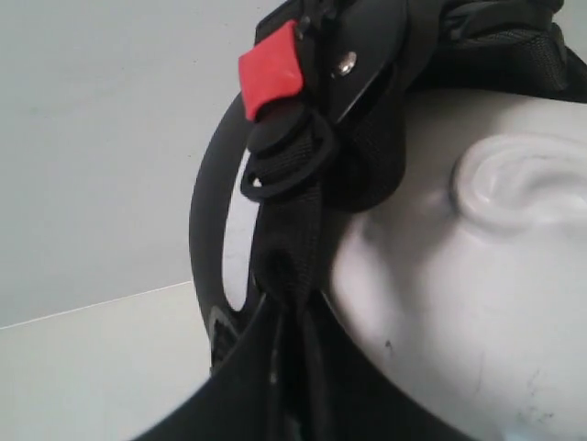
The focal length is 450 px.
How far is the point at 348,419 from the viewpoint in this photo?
0.210 feet

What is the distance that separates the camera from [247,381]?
75 millimetres

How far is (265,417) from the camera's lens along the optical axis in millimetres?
65

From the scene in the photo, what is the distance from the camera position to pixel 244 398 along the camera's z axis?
70 millimetres

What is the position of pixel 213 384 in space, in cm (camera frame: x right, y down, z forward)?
(-1.3, 3.0, 7.4)

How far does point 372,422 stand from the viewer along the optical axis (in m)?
0.063

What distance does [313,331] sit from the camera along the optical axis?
0.093m

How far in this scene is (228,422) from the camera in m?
0.063

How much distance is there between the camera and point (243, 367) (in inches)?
3.15

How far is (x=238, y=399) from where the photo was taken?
0.070 metres

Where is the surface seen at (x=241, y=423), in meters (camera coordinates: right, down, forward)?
(-0.007, 0.030, 0.063)
